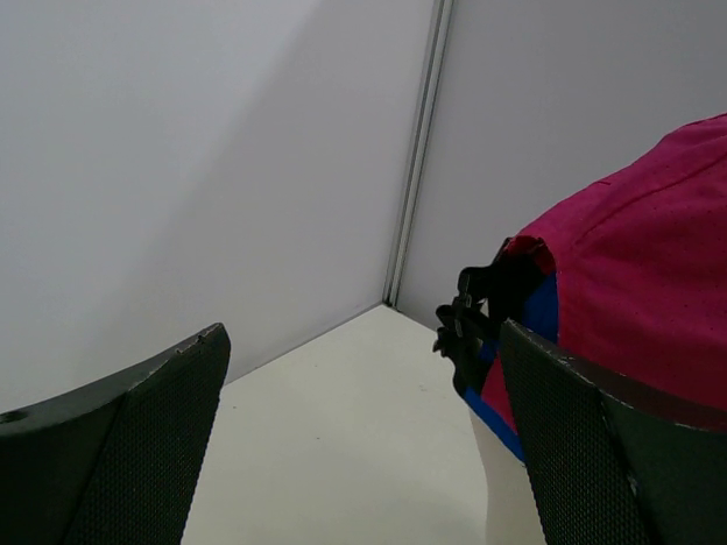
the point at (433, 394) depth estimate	77.5 cm.
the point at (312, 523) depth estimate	53.4 cm.
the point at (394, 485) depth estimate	59.9 cm.
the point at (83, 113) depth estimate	44.1 cm.
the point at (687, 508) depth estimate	6.3 cm.
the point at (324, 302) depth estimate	88.4 cm.
